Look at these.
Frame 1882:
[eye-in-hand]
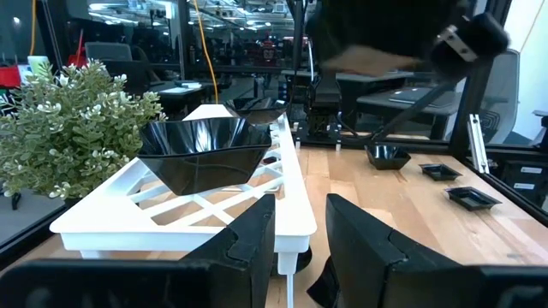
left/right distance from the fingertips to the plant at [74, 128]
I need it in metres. 0.203 meters left
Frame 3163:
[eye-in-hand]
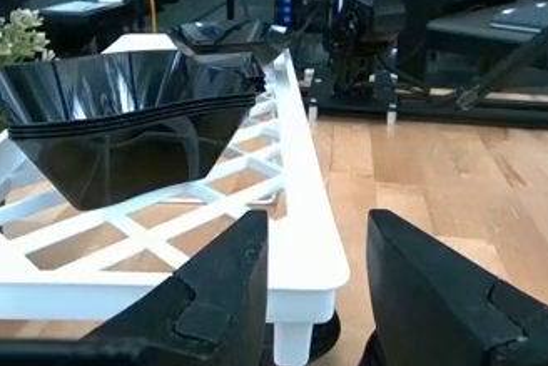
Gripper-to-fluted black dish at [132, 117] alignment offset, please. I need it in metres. 0.055 meters left, 0.002 meters up
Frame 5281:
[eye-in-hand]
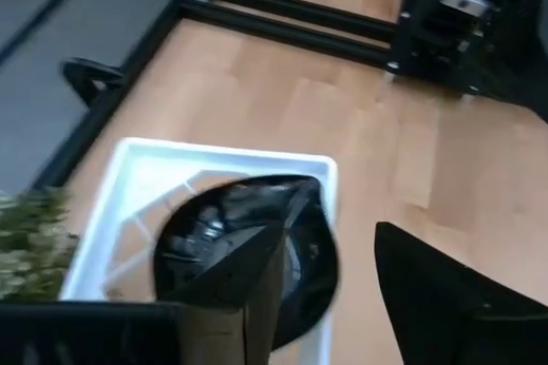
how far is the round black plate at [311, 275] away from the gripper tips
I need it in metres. 0.061 meters
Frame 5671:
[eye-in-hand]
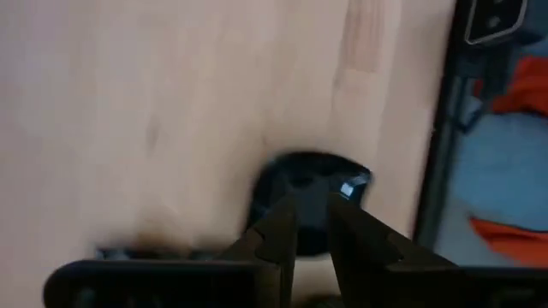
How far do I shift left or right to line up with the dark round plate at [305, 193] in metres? 0.012 meters right
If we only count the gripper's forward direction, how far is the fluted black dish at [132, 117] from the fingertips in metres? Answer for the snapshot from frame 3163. 0.070 meters
